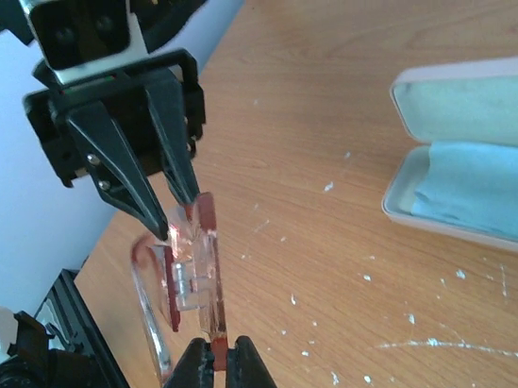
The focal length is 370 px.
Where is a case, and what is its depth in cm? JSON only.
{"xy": [458, 101], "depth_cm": 26.3}
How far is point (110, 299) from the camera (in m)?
0.586
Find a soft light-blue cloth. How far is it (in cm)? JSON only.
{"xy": [468, 189], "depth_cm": 27.5}
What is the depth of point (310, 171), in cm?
40.6
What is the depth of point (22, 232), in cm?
70.0
